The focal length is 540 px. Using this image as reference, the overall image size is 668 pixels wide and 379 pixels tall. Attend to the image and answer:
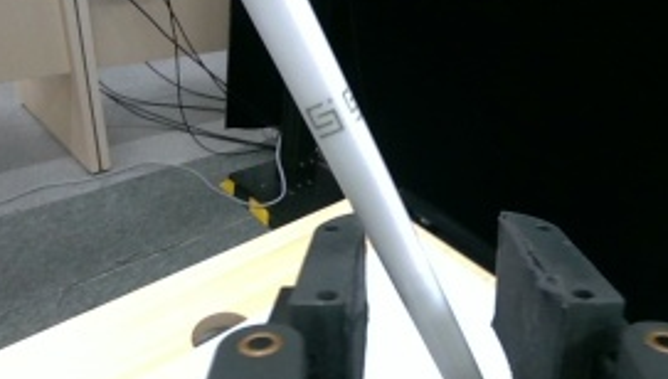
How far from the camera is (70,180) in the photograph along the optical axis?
5.591 ft

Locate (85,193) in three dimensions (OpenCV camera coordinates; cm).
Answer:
(-72.5, 1.4, 165.6)

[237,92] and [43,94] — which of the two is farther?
[43,94]

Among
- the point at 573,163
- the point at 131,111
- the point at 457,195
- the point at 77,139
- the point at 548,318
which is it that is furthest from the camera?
the point at 131,111

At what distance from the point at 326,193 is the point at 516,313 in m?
1.67

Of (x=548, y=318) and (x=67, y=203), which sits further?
(x=67, y=203)

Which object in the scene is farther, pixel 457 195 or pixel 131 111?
pixel 131 111

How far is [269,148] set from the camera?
1.99m

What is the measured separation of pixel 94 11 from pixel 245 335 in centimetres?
162.8

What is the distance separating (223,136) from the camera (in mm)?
2017

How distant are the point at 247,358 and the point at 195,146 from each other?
6.382ft

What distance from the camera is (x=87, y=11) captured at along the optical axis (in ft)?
4.86

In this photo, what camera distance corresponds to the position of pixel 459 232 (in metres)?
1.38

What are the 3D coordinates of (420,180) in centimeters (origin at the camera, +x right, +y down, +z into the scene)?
(23.9, -2.2, 144.8)

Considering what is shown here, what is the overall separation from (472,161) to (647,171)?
16.07 inches

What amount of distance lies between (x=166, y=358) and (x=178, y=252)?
110.2 cm

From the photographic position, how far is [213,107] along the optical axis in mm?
2210

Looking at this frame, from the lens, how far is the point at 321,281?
0.264ft

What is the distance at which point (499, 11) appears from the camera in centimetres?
112.2

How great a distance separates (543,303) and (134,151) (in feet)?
6.33

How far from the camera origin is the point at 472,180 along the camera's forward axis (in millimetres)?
1314

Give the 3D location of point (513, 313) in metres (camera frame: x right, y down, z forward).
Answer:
(0.033, 0.023, 0.093)

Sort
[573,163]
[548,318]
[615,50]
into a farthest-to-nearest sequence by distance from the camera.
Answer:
[573,163]
[615,50]
[548,318]
